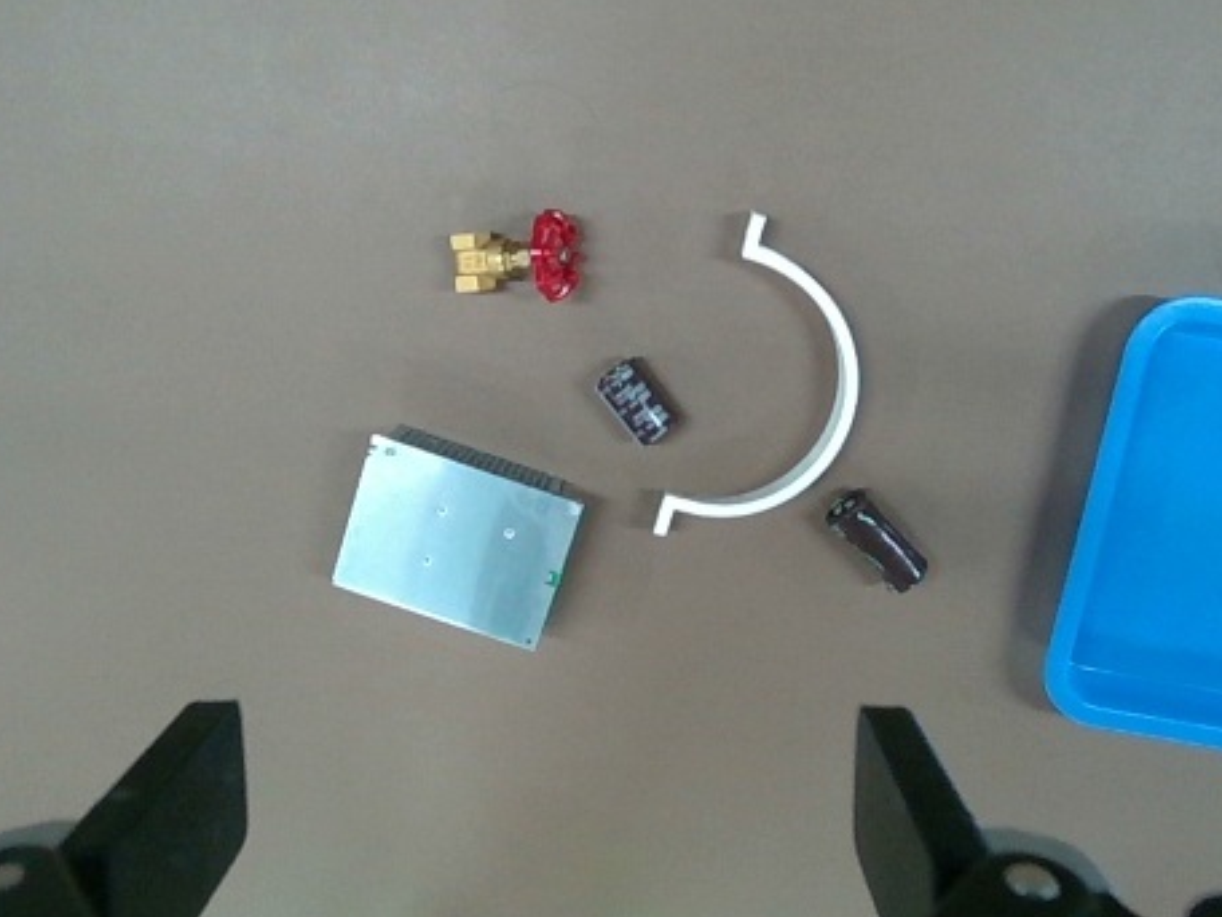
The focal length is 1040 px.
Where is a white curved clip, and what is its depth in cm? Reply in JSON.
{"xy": [746, 505], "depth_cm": 61.6}
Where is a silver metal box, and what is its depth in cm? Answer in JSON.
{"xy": [459, 534], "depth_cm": 61.4}
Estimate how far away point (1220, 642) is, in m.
0.637
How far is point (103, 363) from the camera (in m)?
0.647
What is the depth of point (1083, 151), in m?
0.595
